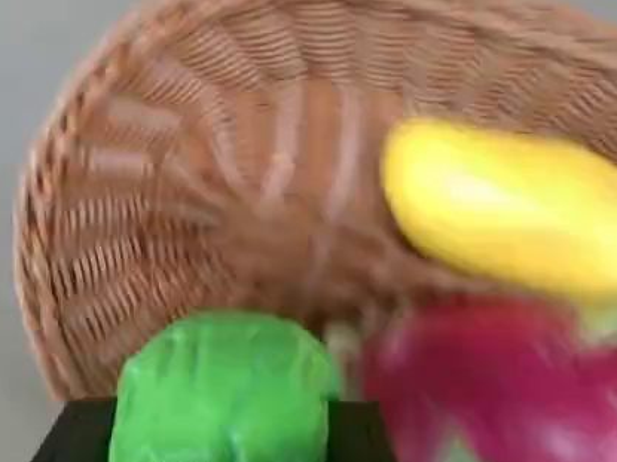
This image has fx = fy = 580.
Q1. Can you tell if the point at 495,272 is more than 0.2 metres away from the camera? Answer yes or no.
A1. Yes.

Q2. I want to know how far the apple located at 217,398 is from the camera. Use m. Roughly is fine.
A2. 0.11 metres.

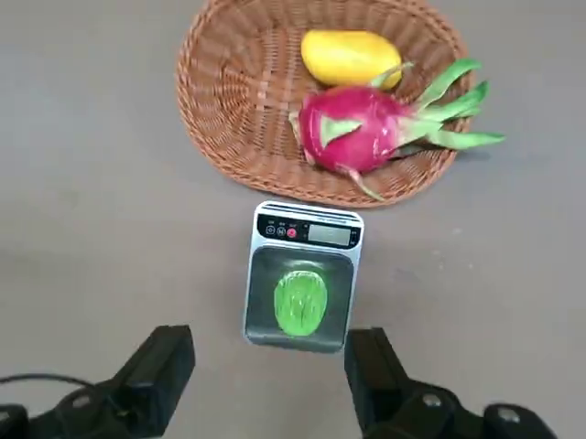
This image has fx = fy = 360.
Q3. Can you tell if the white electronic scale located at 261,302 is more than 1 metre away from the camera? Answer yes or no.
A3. No.

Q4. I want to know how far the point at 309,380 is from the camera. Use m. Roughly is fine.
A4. 0.53 metres.

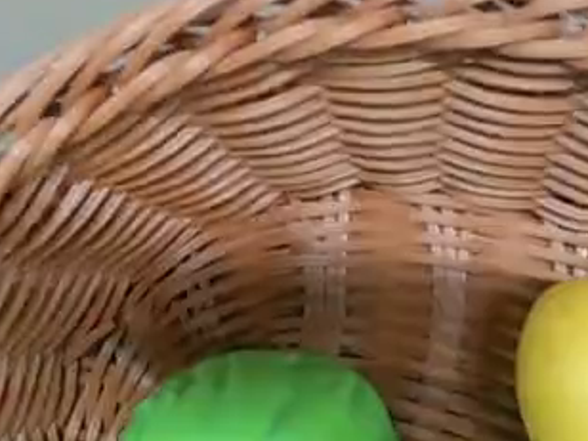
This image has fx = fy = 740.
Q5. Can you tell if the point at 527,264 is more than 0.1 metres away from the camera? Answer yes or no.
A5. Yes.

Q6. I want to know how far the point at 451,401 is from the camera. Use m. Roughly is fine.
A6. 0.19 metres.

